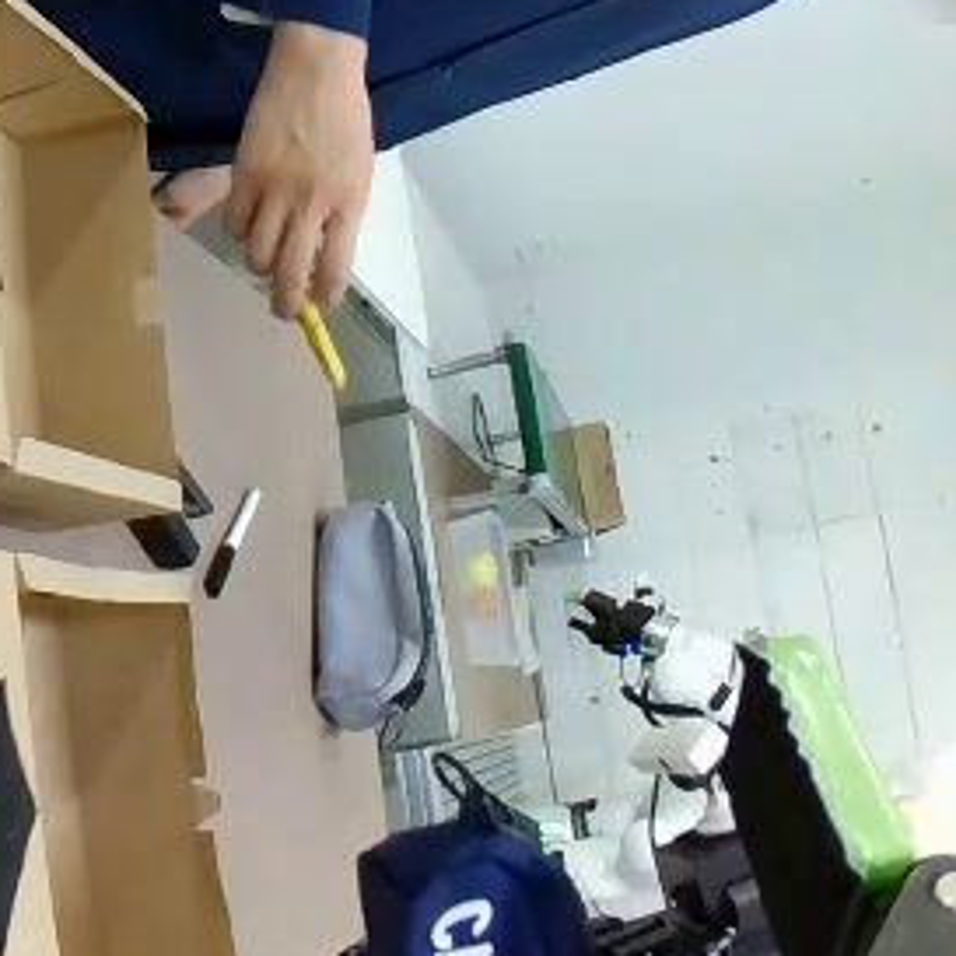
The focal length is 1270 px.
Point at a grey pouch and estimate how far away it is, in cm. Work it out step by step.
Pixel: (372, 625)
Edge pixels: (372, 506), (372, 726)
Size in pixels = 726 - 506 = 220 px
True size ~ 20.8 cm
Depth = focal length * true size / size in pixels = 1270 * 20.8 / 220 = 120.1 cm
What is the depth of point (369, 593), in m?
1.164
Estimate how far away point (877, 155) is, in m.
3.625
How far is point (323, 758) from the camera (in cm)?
106.7
